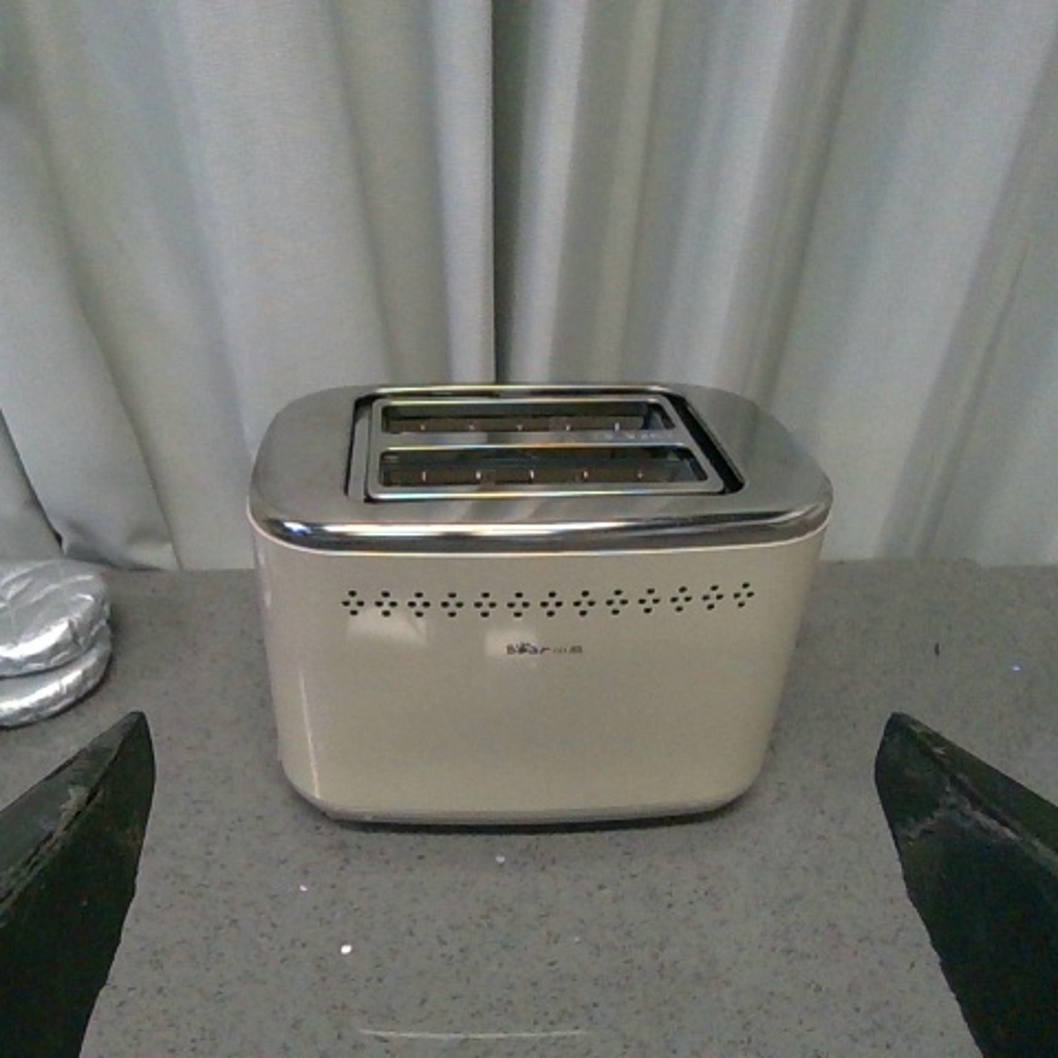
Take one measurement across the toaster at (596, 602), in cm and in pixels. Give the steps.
Actual size ≈ 23.1 cm
Edge pixels: (261, 606), (804, 601)
Apparent size = √((804 - 261)² + (606 - 601)²) = 543 px
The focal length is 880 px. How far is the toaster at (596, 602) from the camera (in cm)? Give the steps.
Depth = focal length · actual size / apparent size = 880 · 23.1 / 543 = 37.4 cm
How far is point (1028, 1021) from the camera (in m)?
0.08
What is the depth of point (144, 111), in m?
0.51
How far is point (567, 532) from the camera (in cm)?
33.7
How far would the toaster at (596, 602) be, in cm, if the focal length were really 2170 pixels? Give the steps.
Depth = focal length · actual size / apparent size = 2170 · 23.1 / 543 = 92.3 cm
